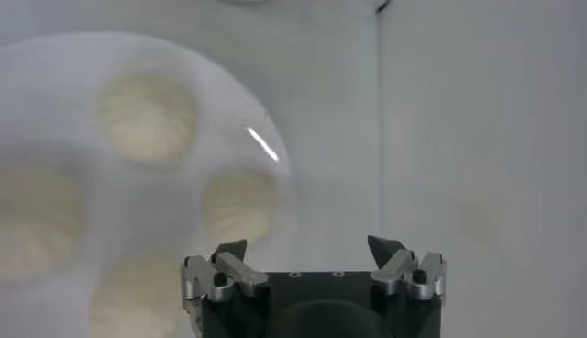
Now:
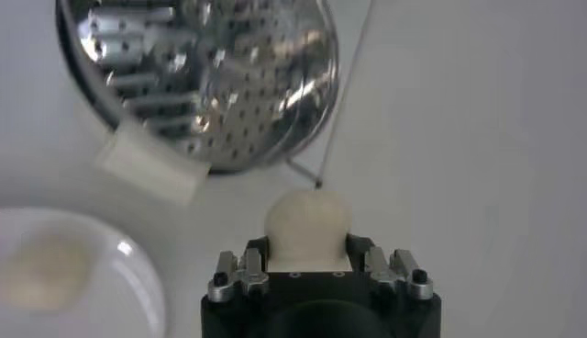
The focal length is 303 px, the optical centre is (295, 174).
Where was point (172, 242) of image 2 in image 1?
[263, 82]
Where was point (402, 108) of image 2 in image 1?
out of view
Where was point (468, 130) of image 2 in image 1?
out of view
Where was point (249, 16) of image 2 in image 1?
out of view
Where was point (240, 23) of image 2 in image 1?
out of view
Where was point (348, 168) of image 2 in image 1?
out of view
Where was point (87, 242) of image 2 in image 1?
[179, 80]
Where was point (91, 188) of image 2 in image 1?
[154, 20]
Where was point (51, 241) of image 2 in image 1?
[139, 81]
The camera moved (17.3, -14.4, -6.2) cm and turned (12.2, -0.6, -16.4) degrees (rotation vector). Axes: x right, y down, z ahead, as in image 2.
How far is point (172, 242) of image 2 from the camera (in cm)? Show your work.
Same point in image 1: (263, 82)
Lens distortion: small
With the camera's turn undone = (263, 82) rotated by (-12.2, 0.6, 16.4) degrees = (285, 144)
Disparity in x = 285 - 172 = 113 px
Pixels from centre = 285 - 295 = -10 px
Depth = (focal length * move right - pixels from centre * move ahead) / disparity = (303 * 17.3 - (-10) * (-6.2)) / 113 = (5241.9 - 62) / 113 = 5179.9 / 113 = 45.8 cm
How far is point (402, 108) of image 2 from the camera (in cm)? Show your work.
Same point in image 1: out of view, so can't triangulate
Depth by eye ≈ 59.1 cm
